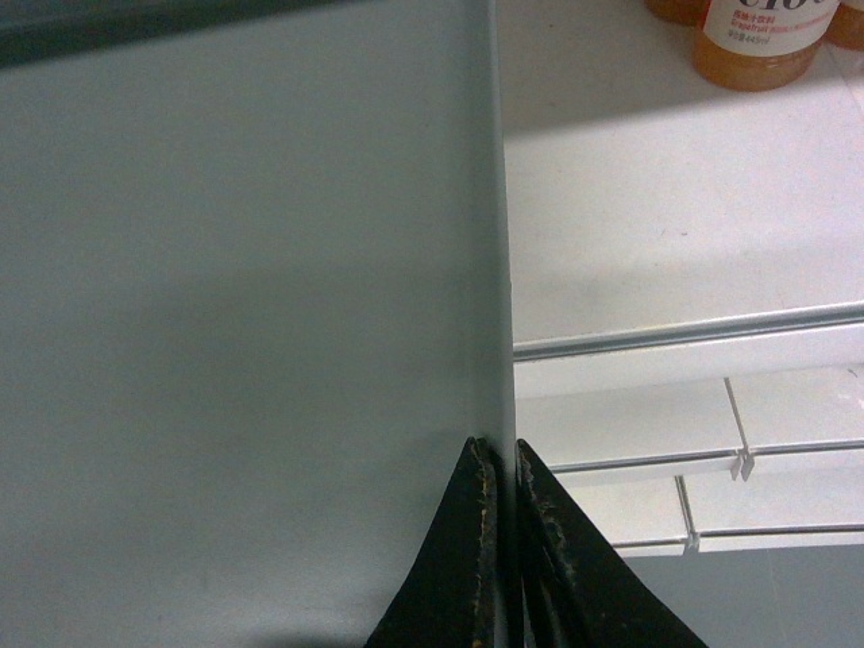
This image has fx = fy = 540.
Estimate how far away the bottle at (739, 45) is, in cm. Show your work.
Actual size: about 6.4 cm
Endpoints: (693, 45), (818, 45)
Size in the image = 818 - 693 = 125 px
Distance from the camera = focal length * actual size / size in the image = 540 * 6.4 / 125 = 27.6 cm
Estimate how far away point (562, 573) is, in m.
0.068
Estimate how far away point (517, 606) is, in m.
0.088
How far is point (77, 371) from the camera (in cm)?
12.8
